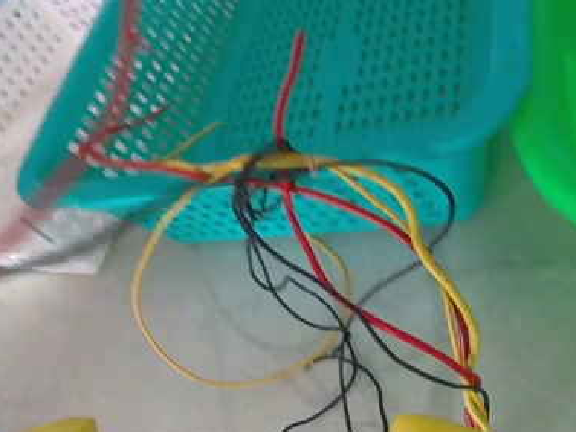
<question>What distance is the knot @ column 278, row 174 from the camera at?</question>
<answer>23.4 centimetres</answer>
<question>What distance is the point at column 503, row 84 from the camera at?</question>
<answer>21.1 centimetres</answer>
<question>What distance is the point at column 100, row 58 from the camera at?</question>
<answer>37.4 centimetres</answer>
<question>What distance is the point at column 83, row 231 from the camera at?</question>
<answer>38.9 centimetres</answer>
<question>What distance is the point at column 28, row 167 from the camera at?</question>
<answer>32.5 centimetres</answer>
